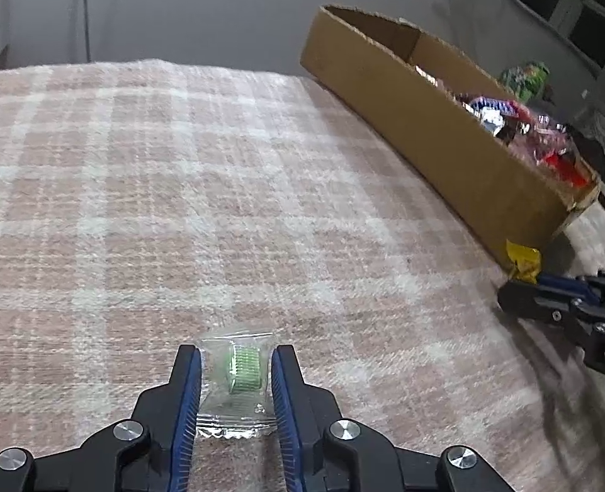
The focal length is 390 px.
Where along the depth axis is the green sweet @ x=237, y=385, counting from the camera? 4.3 inches.
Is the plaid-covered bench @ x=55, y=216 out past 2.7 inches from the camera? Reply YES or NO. YES.
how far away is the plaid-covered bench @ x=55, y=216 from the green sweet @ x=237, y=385 4.2 inches.
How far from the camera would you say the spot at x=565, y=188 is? 9.8 inches.
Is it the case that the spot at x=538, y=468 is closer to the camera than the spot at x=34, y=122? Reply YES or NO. YES.
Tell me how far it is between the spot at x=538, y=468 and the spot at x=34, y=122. 12.6 inches.
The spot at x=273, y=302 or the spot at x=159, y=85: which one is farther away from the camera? The spot at x=159, y=85.
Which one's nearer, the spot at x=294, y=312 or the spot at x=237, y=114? The spot at x=294, y=312.
